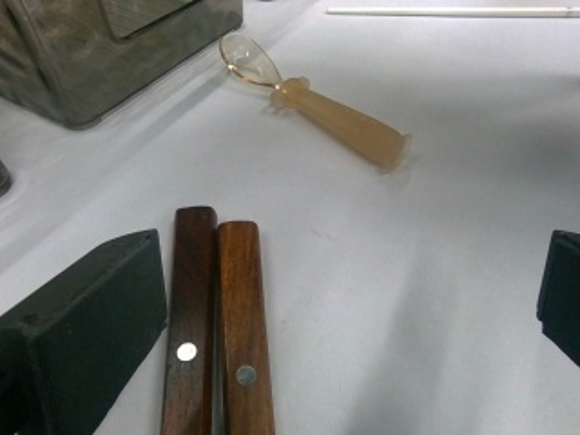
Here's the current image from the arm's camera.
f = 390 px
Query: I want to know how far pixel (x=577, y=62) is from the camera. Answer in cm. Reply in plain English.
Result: The distance between the camera and pixel (x=577, y=62) comes out to 27.6 cm.
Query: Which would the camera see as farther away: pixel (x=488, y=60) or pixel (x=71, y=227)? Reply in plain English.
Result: Depth comparison of pixel (x=488, y=60) and pixel (x=71, y=227): the farther is pixel (x=488, y=60).
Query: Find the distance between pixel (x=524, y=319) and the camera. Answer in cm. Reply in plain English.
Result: Pixel (x=524, y=319) appears at a camera distance of 14.5 cm.
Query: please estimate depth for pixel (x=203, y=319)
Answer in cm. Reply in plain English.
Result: Seen from the camera, pixel (x=203, y=319) lies at a depth of 13.0 cm.
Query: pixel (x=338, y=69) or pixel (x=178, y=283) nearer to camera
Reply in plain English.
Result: In the depth comparison of pixel (x=338, y=69) and pixel (x=178, y=283), the closer one is pixel (x=178, y=283).
